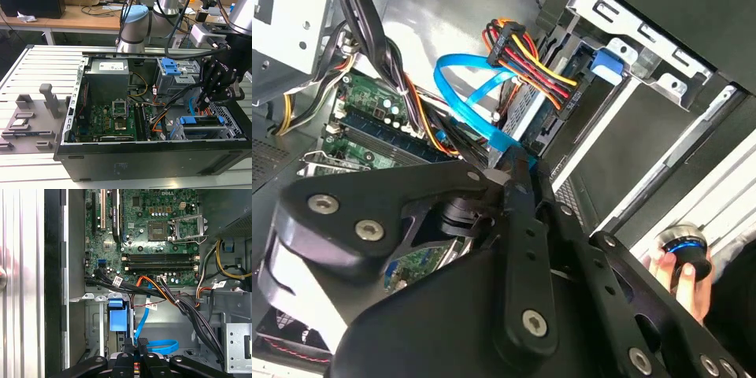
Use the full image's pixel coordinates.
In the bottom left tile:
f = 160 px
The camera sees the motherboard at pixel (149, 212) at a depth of 13.2 inches.
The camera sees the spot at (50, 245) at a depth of 7.1 inches.
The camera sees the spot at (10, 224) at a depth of 14.2 inches.
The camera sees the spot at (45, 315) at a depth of 7.1 inches.
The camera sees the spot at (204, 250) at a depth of 13.5 inches.
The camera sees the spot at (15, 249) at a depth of 14.2 inches.
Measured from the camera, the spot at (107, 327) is 7.8 inches away.
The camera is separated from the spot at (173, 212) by 13.2 inches.
